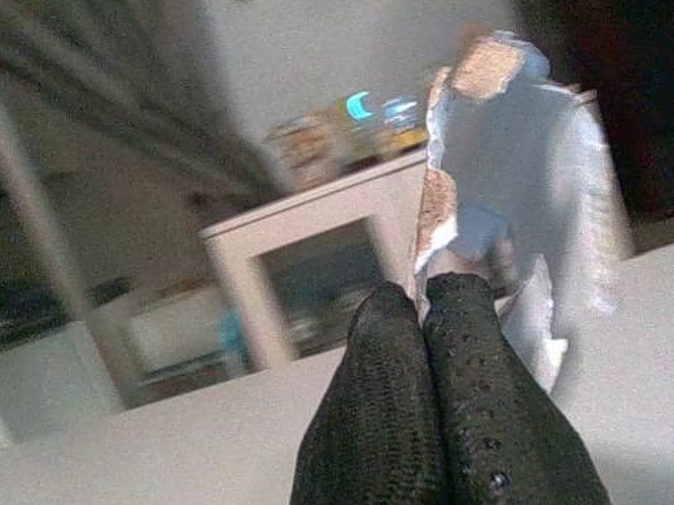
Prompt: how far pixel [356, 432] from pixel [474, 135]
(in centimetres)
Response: 9.0 centimetres

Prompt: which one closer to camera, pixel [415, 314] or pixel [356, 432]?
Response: pixel [356, 432]

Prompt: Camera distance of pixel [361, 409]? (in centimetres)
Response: 6.6 centimetres

